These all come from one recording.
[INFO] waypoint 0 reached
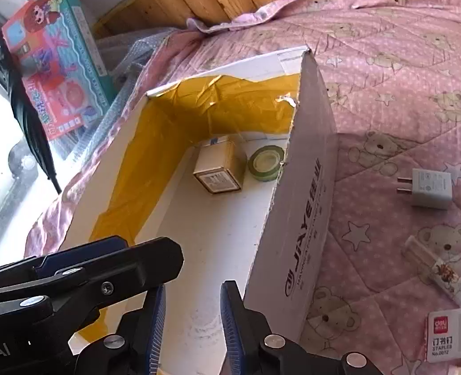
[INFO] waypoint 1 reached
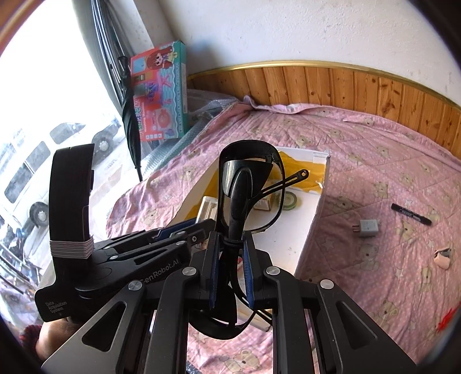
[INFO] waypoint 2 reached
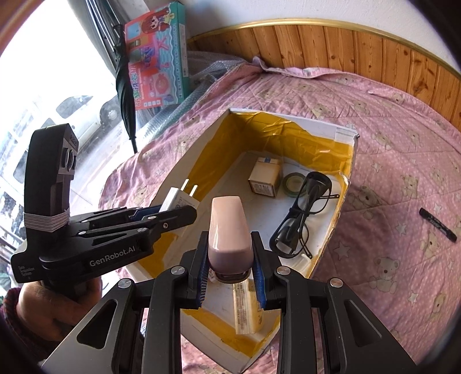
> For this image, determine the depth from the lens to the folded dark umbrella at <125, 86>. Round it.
About 21 inches.
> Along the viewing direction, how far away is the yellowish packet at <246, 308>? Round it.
Estimated at 7 inches.
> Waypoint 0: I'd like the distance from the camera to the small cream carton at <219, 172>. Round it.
Maybe 12 inches.
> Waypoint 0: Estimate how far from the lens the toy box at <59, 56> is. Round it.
It's about 25 inches away.
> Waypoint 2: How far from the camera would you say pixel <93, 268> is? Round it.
Close to 3 inches.
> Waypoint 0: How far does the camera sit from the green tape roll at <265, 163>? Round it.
I'd estimate 13 inches.
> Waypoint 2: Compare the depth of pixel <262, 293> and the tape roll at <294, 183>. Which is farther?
The tape roll at <294, 183> is further away.
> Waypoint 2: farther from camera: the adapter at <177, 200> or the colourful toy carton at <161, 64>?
The colourful toy carton is more distant.
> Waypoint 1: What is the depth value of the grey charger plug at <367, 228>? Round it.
Around 10 inches.
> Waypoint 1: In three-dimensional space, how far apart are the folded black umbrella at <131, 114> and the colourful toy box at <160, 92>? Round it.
Looks like 7 inches.
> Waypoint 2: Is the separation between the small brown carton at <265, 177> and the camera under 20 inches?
Yes
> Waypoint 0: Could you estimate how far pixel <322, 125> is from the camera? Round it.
Depth: 9 inches.
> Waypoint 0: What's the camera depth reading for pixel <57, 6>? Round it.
Around 22 inches.
